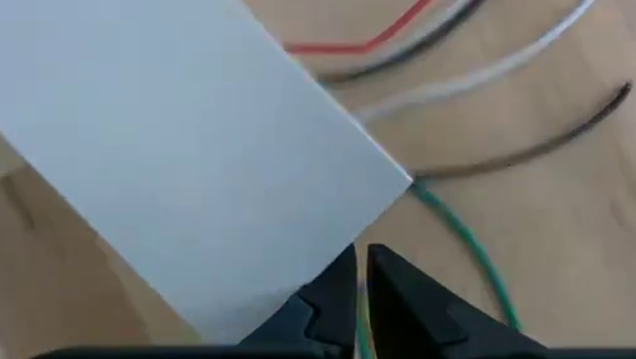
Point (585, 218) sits 12.2 centimetres from the camera.
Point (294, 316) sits 6.6 centimetres from the camera.
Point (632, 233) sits 12.2 centimetres from the camera.
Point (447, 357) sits 5.5 centimetres from the camera.
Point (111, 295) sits 12.8 centimetres from the camera.
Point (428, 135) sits 12.4 centimetres from the camera.
